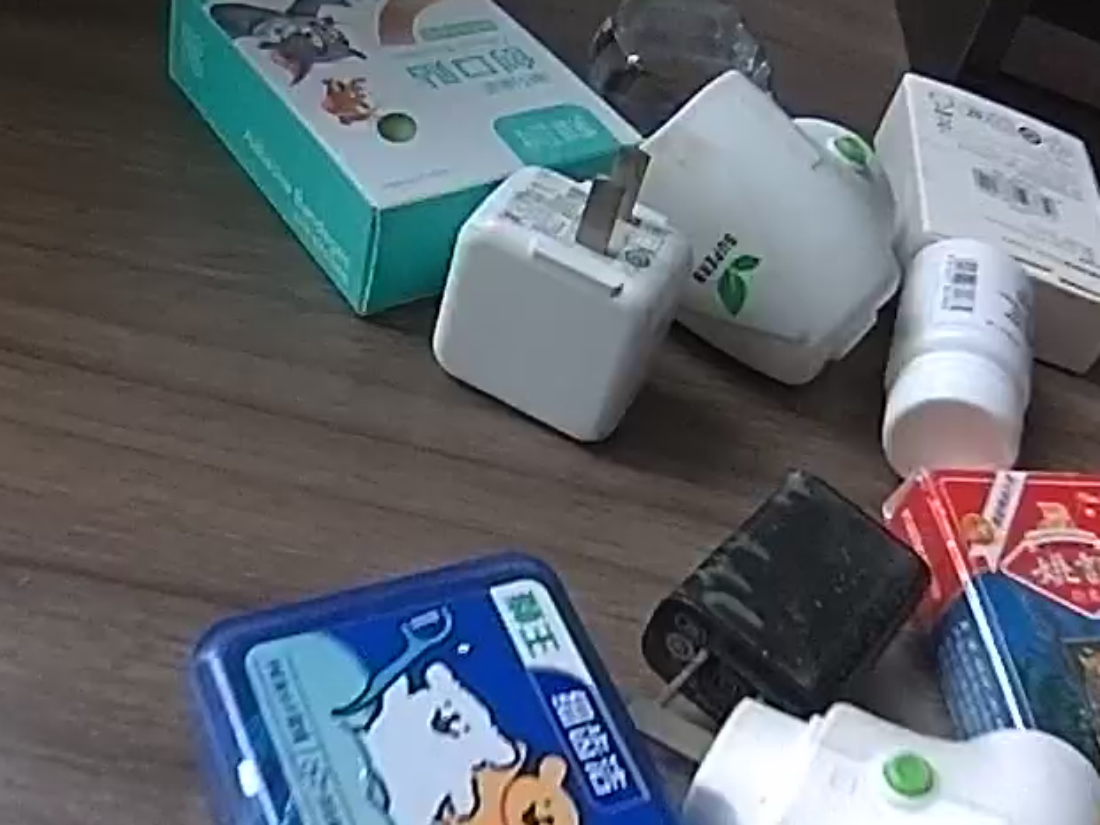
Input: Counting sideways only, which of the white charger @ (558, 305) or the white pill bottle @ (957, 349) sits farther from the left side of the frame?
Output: the white pill bottle
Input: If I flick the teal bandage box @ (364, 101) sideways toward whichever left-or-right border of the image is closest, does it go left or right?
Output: left
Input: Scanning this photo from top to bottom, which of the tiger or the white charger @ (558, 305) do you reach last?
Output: the tiger
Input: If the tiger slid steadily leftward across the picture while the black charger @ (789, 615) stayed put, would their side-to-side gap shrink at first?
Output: yes
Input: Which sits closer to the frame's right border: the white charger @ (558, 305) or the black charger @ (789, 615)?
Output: the black charger
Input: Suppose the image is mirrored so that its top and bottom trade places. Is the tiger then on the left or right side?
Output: right
